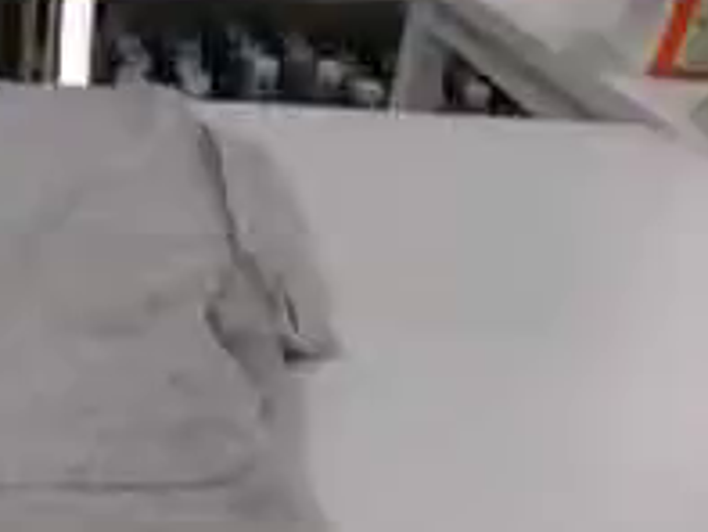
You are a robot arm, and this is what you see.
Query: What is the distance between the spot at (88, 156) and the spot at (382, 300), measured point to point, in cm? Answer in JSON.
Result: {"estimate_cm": 17.5}
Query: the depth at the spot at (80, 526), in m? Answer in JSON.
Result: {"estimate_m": 0.328}
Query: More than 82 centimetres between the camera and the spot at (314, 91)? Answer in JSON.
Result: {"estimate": true}
